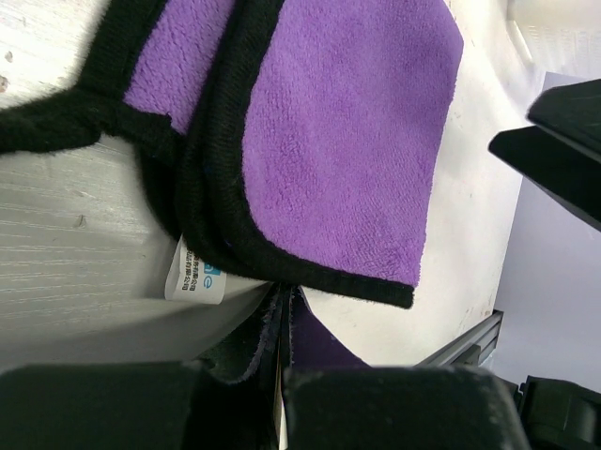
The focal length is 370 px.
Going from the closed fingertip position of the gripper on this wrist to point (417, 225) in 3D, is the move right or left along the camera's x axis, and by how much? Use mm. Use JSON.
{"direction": "right", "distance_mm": 61}

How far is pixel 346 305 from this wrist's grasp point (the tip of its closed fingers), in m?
0.063

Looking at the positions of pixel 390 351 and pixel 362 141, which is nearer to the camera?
pixel 362 141

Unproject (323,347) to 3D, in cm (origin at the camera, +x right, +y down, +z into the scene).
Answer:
(0.4, 2.7, 8.3)

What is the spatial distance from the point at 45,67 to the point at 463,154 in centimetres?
30.9

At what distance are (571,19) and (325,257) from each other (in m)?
0.346

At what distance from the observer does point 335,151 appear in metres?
0.138

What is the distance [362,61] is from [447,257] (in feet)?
0.791

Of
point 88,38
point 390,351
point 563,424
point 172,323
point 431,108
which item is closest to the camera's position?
point 88,38

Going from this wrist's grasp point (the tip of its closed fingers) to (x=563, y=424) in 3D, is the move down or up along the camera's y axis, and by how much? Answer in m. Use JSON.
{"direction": "down", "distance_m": 0.161}

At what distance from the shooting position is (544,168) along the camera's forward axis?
0.650 feet

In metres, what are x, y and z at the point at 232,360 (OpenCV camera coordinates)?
(-0.015, 0.027, 0.075)

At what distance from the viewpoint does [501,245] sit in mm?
554

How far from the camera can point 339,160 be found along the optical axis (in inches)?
5.51

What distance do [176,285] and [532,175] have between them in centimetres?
19.4

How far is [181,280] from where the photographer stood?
106 mm

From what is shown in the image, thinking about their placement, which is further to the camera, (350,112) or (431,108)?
(431,108)

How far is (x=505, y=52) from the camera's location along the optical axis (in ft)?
1.200

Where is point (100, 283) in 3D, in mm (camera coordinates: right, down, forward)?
(-53, 14, 94)

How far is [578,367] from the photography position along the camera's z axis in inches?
23.63

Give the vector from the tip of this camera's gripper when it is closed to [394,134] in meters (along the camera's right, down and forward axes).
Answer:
(0.048, -0.067, 0.017)

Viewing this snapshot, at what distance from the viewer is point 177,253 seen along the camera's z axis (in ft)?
0.350

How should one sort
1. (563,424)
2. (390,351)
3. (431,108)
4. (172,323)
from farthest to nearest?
(563,424)
(390,351)
(431,108)
(172,323)

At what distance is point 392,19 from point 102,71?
0.383ft

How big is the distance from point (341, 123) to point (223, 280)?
0.237 ft

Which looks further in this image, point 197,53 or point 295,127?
point 295,127

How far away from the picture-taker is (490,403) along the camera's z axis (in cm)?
3.2
